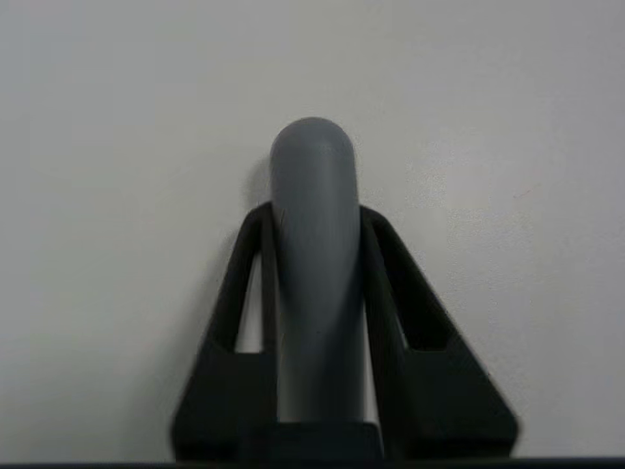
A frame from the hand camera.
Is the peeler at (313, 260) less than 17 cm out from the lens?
yes
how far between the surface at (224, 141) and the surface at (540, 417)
Close to 12 cm.
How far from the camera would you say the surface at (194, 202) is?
13 cm or so.
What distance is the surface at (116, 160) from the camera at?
Maybe 13 cm.
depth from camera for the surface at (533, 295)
Around 13 cm.
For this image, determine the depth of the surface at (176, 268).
It's roughly 12 cm from the lens.
